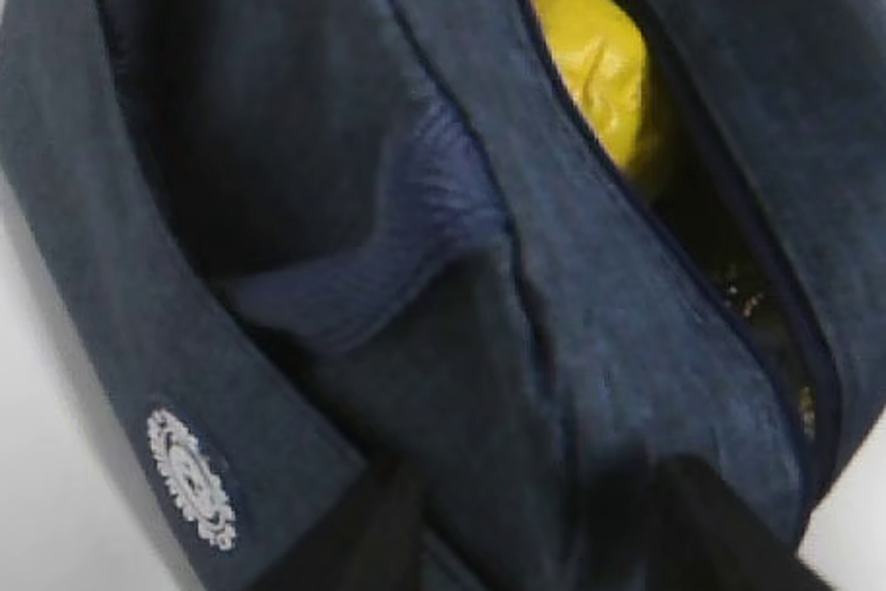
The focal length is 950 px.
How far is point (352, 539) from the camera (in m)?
0.092
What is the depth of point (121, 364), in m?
0.226
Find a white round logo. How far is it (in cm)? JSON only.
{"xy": [193, 479], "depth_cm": 20.1}
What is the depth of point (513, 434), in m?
0.119
